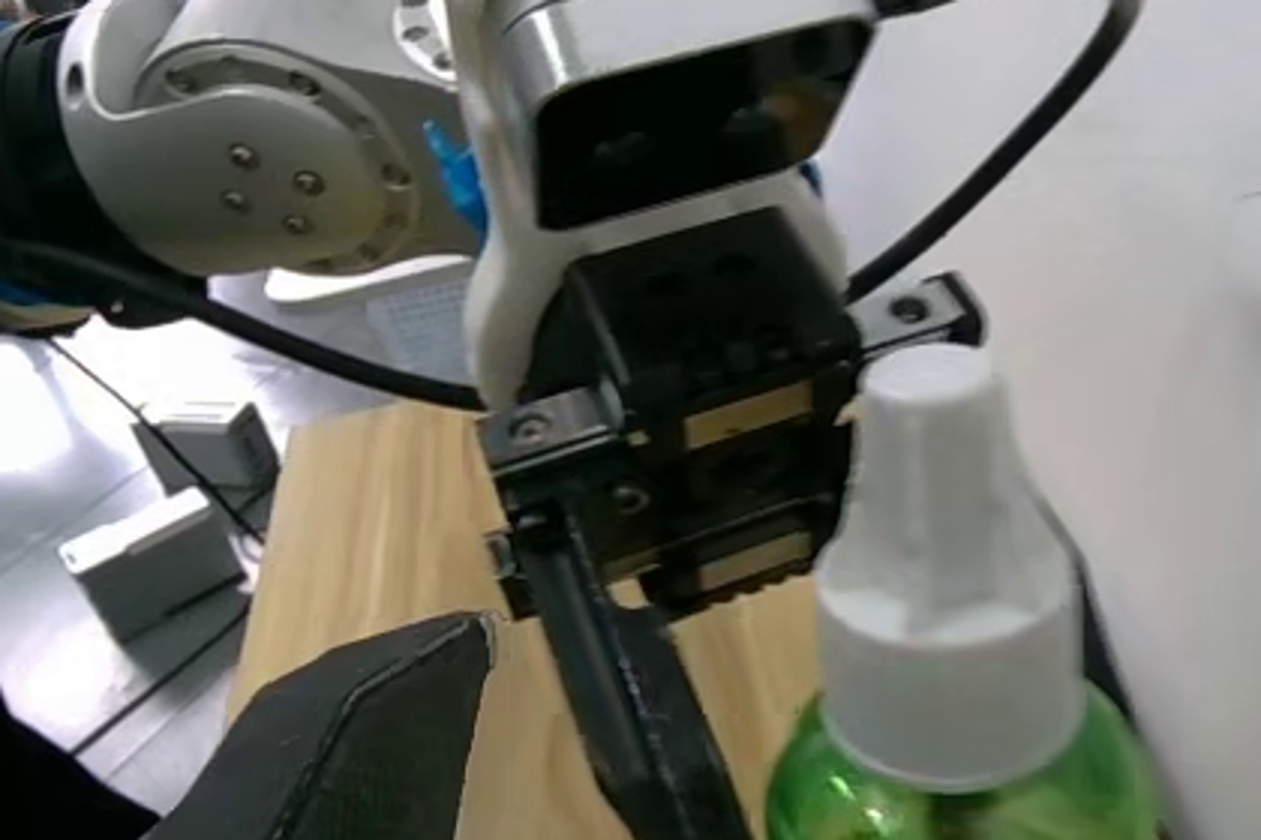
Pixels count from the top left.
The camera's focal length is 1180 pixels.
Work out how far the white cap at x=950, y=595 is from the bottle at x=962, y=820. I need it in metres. 0.025 m
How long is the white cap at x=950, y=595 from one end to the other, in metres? 0.044 m
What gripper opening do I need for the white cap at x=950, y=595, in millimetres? 25 mm
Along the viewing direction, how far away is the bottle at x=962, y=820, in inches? 4.7 in
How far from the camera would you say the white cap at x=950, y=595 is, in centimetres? 10.9 cm
